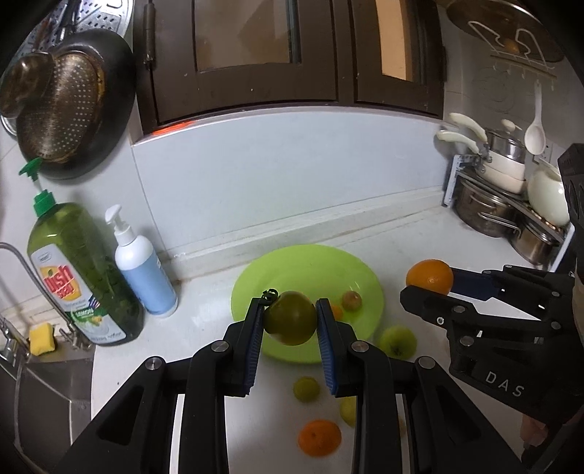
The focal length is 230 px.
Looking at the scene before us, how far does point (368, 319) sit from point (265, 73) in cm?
41.8

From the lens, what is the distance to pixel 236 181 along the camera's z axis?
1.072 ft

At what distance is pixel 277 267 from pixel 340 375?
0.304m

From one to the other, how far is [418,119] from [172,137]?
0.484m

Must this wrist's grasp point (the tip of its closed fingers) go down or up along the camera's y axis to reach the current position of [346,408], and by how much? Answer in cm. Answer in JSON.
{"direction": "down", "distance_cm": 11.8}

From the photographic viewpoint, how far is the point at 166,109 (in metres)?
0.271

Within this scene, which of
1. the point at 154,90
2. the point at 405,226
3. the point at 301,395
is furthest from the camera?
the point at 405,226

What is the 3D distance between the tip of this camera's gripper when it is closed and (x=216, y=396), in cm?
8.1

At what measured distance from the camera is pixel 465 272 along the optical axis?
12.2 cm

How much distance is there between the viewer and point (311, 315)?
105mm

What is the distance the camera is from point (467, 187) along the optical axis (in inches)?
16.84

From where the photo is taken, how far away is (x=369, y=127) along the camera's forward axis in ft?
1.161

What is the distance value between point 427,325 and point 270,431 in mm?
250

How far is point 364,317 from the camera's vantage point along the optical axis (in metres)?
0.276

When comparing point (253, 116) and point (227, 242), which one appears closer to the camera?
point (253, 116)

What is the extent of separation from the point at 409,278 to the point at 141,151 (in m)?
0.343

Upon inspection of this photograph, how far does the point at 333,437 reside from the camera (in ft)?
0.480

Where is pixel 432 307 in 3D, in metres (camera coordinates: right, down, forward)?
(0.082, 0.034, 0.106)

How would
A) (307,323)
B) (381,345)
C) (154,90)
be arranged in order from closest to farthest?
(307,323) < (381,345) < (154,90)

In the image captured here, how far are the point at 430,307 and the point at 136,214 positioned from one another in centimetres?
37.4

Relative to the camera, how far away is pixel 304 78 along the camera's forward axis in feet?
1.058

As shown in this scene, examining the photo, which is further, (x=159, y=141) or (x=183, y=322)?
(x=183, y=322)

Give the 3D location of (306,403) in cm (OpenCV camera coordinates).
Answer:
(1.8, 17.1, 20.4)

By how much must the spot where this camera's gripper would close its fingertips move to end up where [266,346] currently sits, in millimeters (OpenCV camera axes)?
(-27, 84, 118)

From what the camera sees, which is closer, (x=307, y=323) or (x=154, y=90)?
(x=307, y=323)

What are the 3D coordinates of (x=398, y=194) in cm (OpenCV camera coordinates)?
(25.9, -12.6, 47.7)

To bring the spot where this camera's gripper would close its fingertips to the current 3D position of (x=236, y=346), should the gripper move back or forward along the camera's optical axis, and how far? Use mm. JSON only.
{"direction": "back", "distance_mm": 51}
